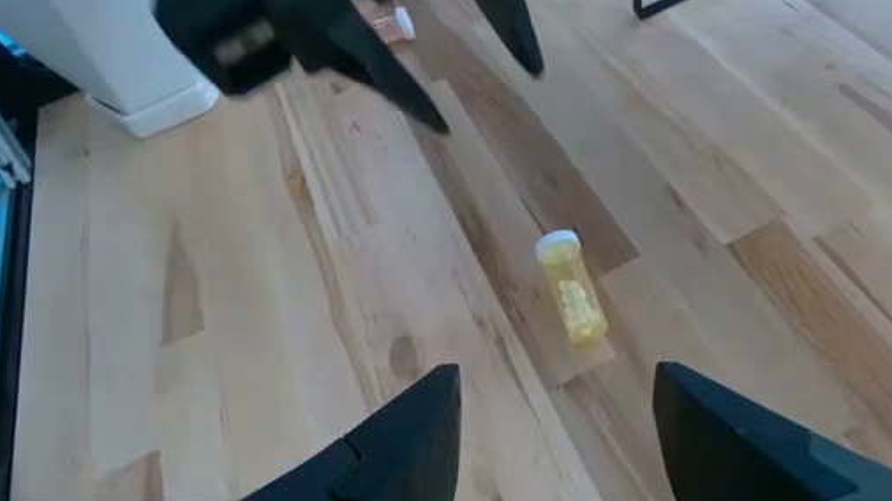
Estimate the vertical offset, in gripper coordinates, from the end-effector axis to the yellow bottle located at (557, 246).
down 0.039 m
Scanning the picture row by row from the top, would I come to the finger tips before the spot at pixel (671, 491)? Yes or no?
yes
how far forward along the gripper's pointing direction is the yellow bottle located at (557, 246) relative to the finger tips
0.225 m
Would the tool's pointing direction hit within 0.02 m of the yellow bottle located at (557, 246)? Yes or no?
no
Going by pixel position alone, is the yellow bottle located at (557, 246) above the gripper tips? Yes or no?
yes
